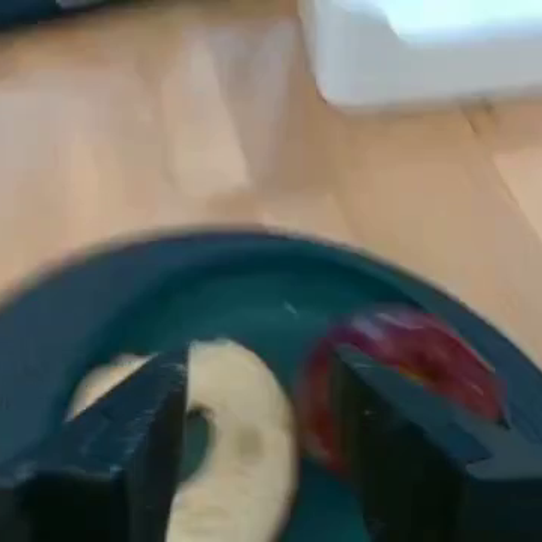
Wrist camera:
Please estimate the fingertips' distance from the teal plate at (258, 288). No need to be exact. 14 cm
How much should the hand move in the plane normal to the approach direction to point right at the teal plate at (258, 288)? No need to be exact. right: 1 cm / down: 4 cm
